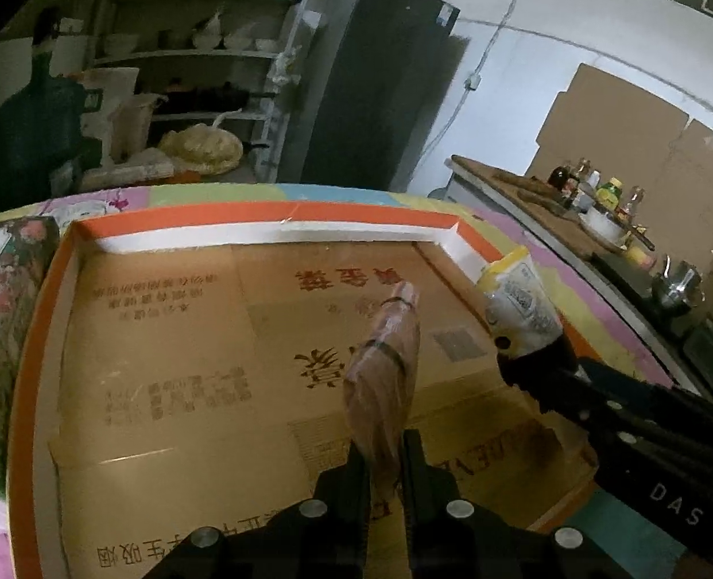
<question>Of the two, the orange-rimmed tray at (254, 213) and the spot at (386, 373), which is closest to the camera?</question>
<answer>spot at (386, 373)</answer>
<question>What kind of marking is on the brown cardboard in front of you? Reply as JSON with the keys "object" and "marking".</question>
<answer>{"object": "brown cardboard", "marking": "printed Chinese characters"}</answer>
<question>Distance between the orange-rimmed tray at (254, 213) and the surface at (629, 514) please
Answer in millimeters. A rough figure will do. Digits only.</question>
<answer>302</answer>
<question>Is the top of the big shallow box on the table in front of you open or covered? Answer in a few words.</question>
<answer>Open</answer>
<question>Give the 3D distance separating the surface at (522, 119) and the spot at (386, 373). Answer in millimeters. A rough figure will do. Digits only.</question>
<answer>1776</answer>
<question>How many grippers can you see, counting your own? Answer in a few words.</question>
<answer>Two grippers</answer>
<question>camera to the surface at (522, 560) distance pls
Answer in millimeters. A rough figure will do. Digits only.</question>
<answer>51</answer>
